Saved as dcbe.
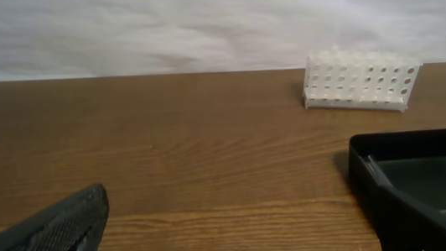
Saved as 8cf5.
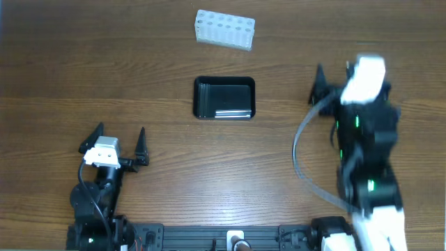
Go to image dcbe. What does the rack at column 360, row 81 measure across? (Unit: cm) 10.1 cm
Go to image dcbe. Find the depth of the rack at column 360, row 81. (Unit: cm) 47.9 cm
